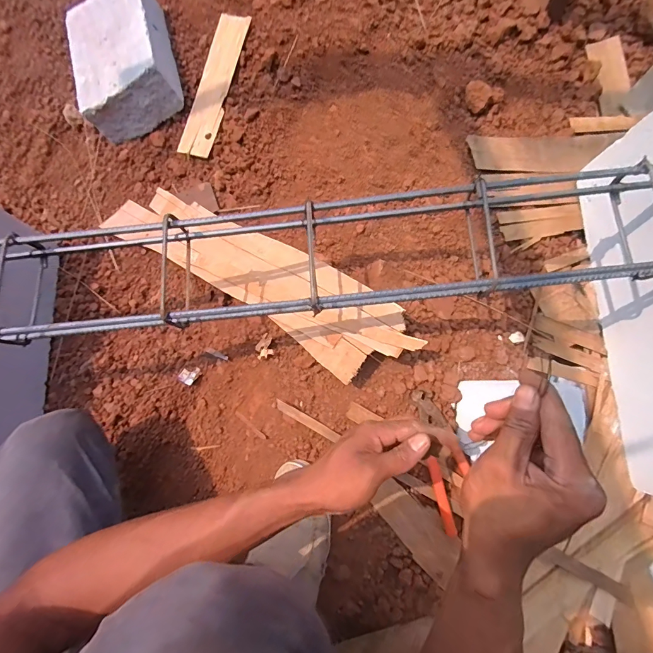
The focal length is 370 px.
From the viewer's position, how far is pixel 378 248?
0.640 m

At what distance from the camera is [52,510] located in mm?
441

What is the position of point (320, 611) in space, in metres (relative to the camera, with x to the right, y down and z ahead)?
(-0.009, 0.415, 0.550)

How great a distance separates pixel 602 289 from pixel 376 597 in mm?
655

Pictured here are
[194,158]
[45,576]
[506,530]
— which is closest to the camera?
[506,530]

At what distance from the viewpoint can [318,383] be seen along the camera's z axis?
0.602m

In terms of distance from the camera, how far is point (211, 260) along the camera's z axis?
0.704 m

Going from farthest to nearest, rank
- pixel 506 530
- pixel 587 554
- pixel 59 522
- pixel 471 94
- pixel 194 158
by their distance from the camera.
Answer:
pixel 194 158
pixel 471 94
pixel 587 554
pixel 59 522
pixel 506 530

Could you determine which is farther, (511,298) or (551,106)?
(551,106)

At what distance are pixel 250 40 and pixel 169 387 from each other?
28.83 inches

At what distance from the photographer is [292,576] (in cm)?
51.9

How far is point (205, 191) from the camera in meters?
0.802

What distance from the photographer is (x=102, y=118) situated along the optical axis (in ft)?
2.586

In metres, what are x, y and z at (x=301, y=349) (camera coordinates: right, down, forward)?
(-0.041, 0.038, 0.617)

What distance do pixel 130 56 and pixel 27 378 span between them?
0.661m

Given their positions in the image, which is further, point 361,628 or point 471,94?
point 471,94

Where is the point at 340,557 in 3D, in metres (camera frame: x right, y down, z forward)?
(0.021, 0.349, 0.569)

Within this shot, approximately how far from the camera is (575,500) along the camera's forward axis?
23.0cm

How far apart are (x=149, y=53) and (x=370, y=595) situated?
1055 mm

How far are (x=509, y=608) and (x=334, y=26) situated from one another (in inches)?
37.36

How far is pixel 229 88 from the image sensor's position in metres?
0.796

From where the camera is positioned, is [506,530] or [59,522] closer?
[506,530]

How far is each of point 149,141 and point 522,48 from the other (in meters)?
0.849
